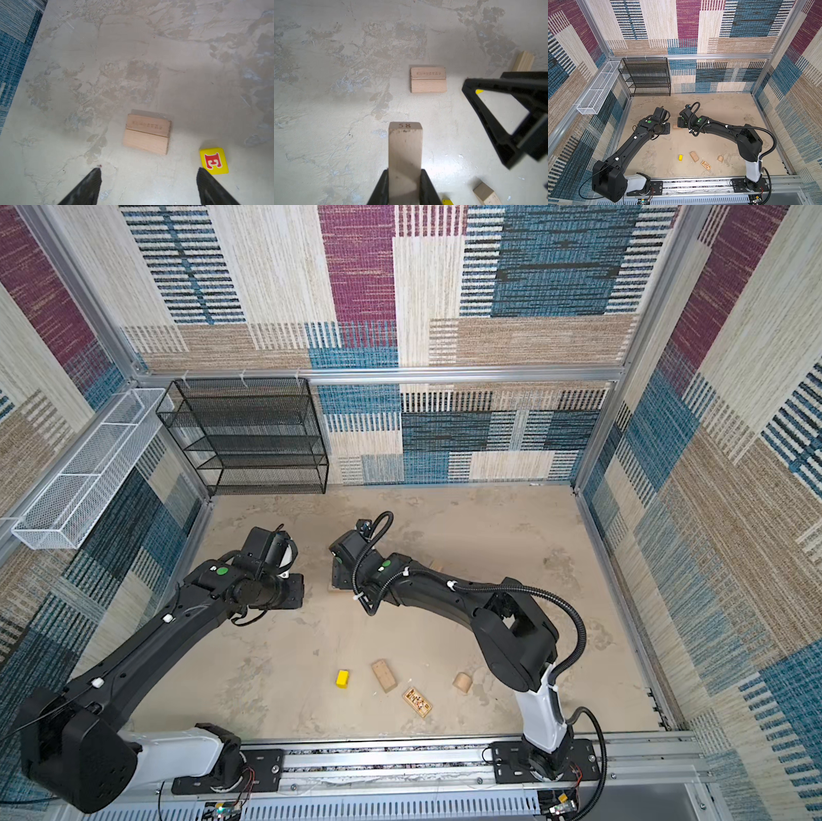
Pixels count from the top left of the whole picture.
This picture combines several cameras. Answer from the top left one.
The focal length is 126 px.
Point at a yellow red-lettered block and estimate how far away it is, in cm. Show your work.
Position in the image: (214, 160)
Endpoints: (202, 163), (225, 159)
Size in pixels = sqrt((225 - 202)^2 + (163 - 159)^2) = 23 px
Physical size ≈ 3.0 cm
Depth = focal length * physical size / size in pixels = 126 * 3.0 / 23 = 16.4 cm
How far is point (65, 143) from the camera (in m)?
0.27
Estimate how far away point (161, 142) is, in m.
0.19
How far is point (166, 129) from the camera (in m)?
0.19
